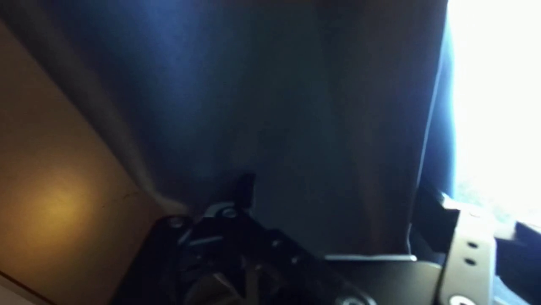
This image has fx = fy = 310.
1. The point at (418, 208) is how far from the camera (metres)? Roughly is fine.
0.15 metres
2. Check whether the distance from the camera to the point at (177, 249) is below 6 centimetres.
no
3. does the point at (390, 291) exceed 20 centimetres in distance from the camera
no
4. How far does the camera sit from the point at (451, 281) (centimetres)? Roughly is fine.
8 centimetres
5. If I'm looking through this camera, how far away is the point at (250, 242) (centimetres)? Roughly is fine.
10 centimetres
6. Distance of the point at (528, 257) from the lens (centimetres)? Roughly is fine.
11 centimetres
